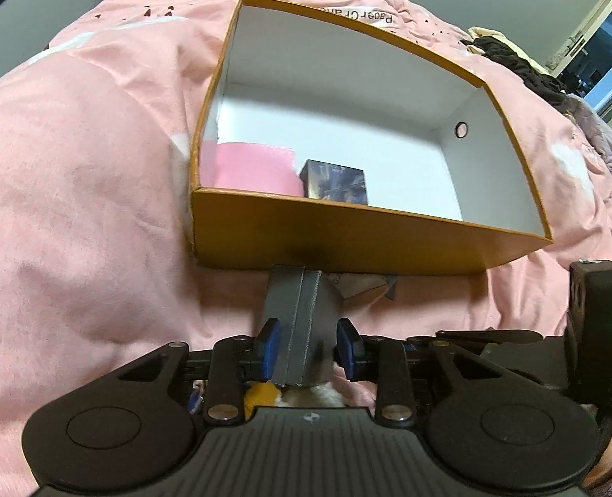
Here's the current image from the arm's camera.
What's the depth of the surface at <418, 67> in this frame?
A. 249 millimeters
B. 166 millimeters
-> A. 249 millimeters
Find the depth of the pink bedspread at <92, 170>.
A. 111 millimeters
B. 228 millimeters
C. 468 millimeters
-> A. 111 millimeters
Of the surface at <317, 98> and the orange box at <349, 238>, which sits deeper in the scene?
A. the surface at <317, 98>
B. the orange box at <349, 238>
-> A. the surface at <317, 98>
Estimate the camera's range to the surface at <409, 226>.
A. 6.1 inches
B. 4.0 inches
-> A. 6.1 inches
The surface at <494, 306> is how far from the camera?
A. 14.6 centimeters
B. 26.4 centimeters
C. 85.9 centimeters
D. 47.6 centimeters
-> B. 26.4 centimeters
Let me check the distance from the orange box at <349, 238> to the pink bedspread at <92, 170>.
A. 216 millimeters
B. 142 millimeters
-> B. 142 millimeters
